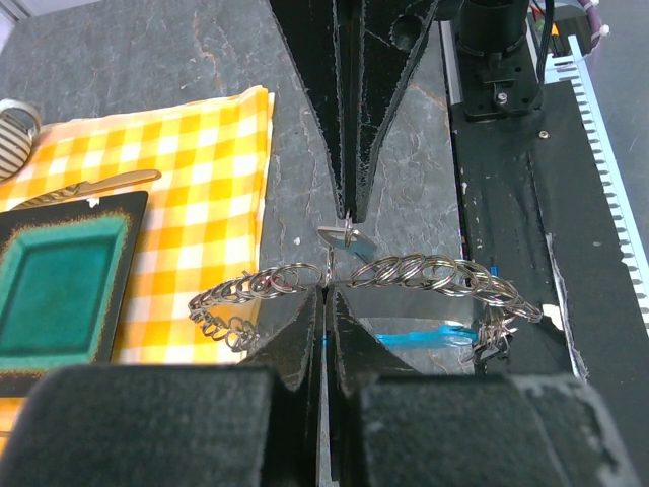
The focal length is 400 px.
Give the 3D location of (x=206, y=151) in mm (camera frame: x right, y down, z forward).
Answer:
(-141, -105, 450)

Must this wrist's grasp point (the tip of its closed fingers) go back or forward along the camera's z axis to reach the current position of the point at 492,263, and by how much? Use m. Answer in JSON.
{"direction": "forward", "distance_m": 0.180}

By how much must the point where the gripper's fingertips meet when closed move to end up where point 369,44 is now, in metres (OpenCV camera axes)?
(0.012, -0.072, -0.043)

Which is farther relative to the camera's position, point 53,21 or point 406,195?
point 53,21

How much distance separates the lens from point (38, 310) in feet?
1.333

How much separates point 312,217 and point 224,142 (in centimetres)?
14.7

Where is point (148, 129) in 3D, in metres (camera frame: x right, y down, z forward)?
(-0.224, -0.142, 0.488)

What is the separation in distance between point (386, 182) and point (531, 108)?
0.152 meters

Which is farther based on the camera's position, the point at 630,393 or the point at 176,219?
the point at 176,219

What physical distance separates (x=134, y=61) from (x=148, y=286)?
1.178 ft

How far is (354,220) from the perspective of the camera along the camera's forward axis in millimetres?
161

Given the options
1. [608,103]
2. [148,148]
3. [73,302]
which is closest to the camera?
[608,103]

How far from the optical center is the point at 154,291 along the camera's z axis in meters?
0.390

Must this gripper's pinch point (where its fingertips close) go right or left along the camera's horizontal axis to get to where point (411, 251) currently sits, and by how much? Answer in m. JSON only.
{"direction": "right", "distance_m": 0.073}

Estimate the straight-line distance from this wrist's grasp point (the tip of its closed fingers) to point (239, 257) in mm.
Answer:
247

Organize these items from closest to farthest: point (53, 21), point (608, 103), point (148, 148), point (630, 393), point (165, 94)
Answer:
point (630, 393)
point (608, 103)
point (148, 148)
point (165, 94)
point (53, 21)

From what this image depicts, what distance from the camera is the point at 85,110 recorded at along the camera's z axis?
54.1cm

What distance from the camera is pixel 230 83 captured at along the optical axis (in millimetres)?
493

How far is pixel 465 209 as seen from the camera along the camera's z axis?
13.97 inches

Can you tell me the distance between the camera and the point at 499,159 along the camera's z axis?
0.365 metres

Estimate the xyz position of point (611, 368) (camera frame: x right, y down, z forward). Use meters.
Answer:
(0.199, 0.088, 0.278)

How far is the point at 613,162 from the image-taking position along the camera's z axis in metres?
0.339

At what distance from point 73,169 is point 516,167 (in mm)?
507

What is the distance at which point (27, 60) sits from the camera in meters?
0.630

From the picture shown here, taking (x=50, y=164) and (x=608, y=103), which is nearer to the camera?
(x=608, y=103)

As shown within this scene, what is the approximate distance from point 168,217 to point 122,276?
0.076 metres

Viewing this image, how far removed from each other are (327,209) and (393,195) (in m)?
0.066
